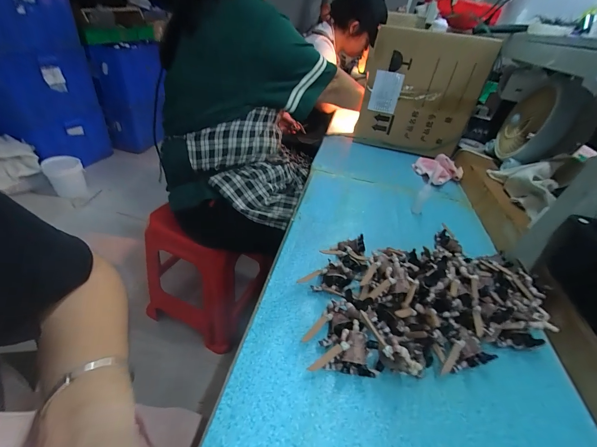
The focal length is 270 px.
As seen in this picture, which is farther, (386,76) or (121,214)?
(121,214)

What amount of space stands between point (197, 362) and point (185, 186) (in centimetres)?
69.2

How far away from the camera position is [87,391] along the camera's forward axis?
0.204 meters

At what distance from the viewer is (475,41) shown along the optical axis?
688 mm

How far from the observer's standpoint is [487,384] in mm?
330

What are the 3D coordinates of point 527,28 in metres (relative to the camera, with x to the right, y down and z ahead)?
(0.611, -0.522, 0.723)

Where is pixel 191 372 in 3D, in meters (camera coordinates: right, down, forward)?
(-0.383, 0.534, 0.966)

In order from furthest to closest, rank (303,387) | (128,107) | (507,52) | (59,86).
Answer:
1. (128,107)
2. (59,86)
3. (507,52)
4. (303,387)

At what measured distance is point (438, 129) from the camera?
0.837 meters

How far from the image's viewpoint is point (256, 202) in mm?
658

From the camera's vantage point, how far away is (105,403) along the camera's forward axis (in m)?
0.198

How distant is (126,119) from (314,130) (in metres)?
1.285

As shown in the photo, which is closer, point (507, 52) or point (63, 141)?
point (507, 52)

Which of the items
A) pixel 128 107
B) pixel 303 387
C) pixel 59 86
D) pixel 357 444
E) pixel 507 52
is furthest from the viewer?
pixel 128 107

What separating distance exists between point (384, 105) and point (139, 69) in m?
1.411

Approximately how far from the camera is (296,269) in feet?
1.439

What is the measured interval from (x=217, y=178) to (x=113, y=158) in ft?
4.989

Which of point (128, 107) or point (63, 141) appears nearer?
point (63, 141)

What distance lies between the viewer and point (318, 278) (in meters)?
0.415

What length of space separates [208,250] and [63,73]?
4.220 feet

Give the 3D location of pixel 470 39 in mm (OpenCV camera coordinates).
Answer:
(436, -468, 686)

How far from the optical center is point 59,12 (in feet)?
3.891

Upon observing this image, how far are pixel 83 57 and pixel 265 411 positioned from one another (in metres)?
1.892
